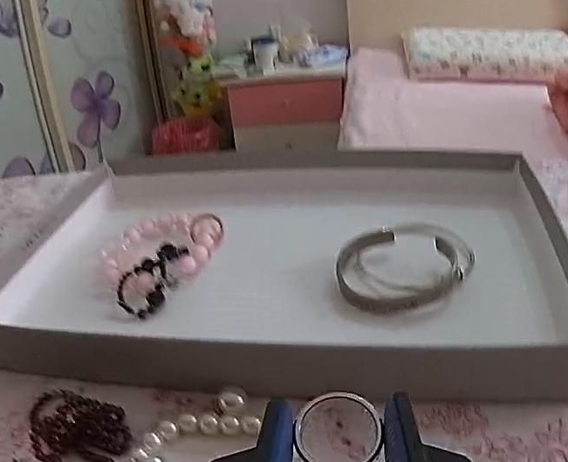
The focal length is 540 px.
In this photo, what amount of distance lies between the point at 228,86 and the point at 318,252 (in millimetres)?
1777

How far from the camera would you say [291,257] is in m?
0.328

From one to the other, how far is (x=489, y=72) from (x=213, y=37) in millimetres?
1099

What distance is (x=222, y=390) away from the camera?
226 millimetres

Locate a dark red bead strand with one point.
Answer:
[79, 435]

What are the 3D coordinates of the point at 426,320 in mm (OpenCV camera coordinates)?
(71, 44, 262)

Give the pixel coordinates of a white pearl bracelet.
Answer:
(167, 452)

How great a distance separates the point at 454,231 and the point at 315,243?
0.089 m

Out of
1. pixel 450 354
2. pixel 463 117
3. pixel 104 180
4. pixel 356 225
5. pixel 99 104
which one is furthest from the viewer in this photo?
pixel 99 104

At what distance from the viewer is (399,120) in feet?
4.597

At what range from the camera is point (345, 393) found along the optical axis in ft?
0.717

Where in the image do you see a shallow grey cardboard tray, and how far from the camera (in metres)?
(289, 361), 0.215 metres

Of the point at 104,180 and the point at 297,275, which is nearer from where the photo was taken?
the point at 297,275

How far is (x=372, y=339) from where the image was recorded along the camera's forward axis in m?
0.256

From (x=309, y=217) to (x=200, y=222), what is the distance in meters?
0.074

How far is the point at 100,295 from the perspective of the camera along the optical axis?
1.040 feet

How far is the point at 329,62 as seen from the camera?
6.478 feet

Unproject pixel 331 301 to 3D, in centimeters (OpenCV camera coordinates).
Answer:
(2.6, 3.8, 28.6)

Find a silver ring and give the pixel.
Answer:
(338,437)

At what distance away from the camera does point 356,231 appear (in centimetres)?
34.4
